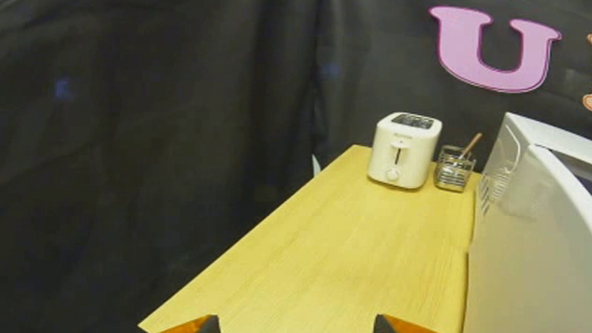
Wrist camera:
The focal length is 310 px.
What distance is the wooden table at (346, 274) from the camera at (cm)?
About 37.2 cm.

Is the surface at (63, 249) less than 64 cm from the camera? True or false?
true

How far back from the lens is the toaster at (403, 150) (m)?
The toaster at (403, 150) sits about 0.557 m away.

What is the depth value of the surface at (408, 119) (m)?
Looks like 0.657 m.

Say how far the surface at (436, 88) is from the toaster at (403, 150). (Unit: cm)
I'd say 27.2 cm.

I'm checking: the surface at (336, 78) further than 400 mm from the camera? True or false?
true

